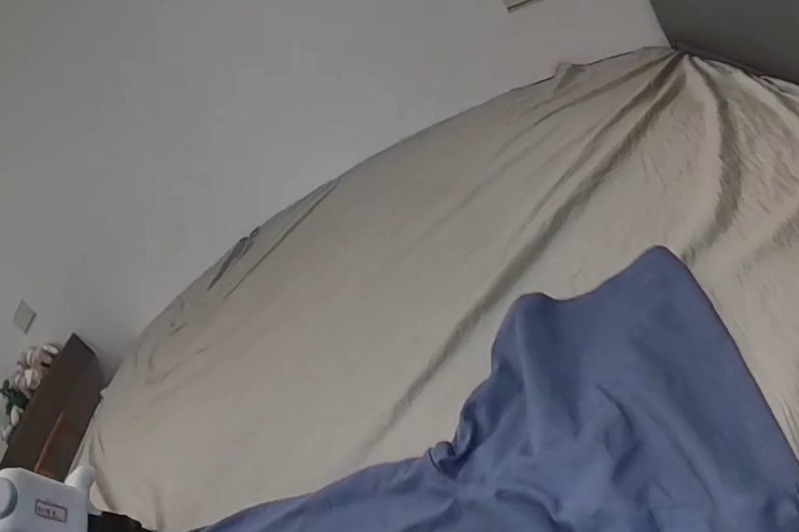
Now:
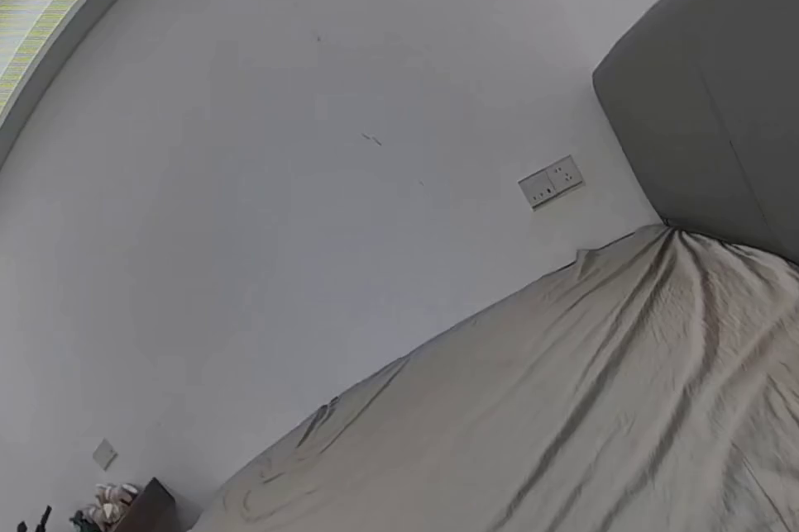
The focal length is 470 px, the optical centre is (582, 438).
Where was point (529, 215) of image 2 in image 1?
[503, 17]
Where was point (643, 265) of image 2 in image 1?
[637, 85]
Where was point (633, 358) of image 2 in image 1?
[608, 195]
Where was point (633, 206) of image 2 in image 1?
[637, 21]
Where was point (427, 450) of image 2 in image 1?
[322, 302]
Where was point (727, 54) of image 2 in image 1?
out of view
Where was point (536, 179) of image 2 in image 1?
out of view
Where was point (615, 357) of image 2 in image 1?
[583, 190]
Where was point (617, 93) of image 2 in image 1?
out of view
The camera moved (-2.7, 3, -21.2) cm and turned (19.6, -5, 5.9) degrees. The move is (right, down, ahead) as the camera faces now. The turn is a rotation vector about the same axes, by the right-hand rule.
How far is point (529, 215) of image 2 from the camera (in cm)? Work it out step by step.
In image 1: (503, 17)
Lens distortion: too large to triangulate
Estimated depth ≈ 132.7 cm
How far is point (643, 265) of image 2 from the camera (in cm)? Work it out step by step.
In image 1: (637, 85)
Lens distortion: too large to triangulate
Estimated depth ≈ 106.3 cm
